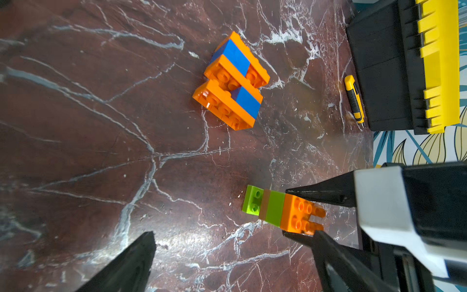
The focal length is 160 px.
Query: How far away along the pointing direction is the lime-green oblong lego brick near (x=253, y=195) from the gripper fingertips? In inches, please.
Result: 3.6 inches or so.
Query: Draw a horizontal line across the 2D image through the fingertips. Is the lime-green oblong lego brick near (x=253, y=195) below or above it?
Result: The lime-green oblong lego brick near (x=253, y=195) appears above the fingertips in the 2D image.
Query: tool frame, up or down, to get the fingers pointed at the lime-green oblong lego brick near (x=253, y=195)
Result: Shift down.
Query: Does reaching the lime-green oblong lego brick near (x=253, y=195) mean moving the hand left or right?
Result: That's right.
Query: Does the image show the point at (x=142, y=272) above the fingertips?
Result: No.
